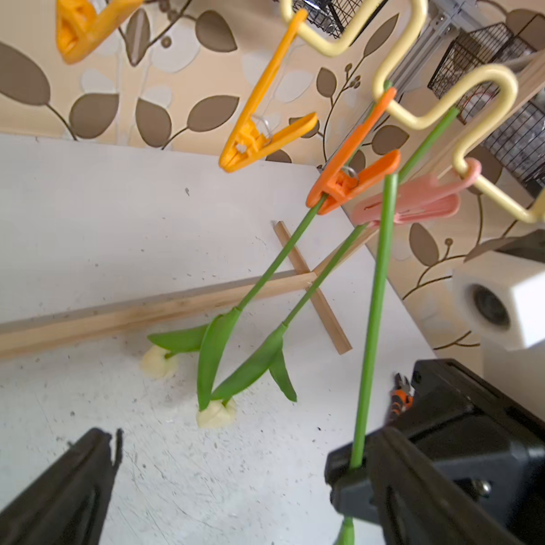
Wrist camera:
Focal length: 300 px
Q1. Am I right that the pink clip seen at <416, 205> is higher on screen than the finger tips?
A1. Yes.

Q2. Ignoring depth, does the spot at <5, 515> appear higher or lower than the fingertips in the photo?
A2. Lower.

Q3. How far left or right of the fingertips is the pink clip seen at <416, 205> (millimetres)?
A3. Right 99 mm.

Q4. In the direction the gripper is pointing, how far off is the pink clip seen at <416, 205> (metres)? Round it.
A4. About 0.11 m.

